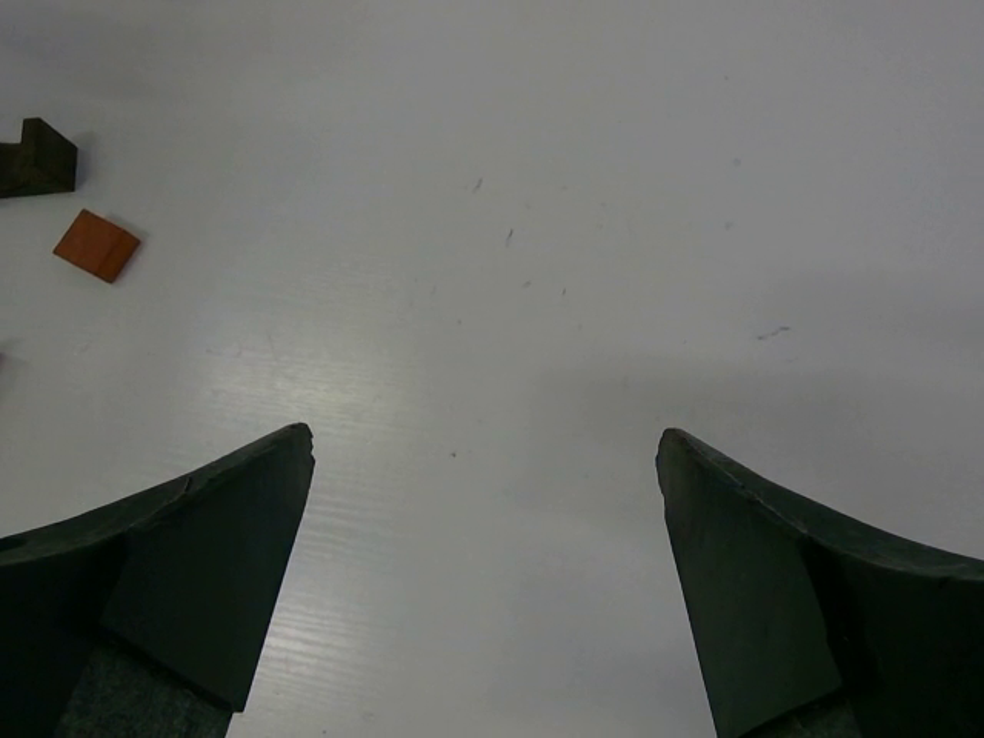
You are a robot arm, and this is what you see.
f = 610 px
Scanning the photo from its right edge to its left, does the centre come before or after the dark block at (36,165)?
Answer:
before
If the dark block at (36,165) slid sideways at a constant speed, which way, left or right, would get it out of the photo later?
Answer:
right
Which of the gripper's sides, left or right, faces away from the reddish block at (94,245) from the wrist camera's view?
Answer:
right
What sign is the reddish block at (94,245)'s horizontal offset from centre if rightward counts as positive, negative or positive?
Answer:
negative
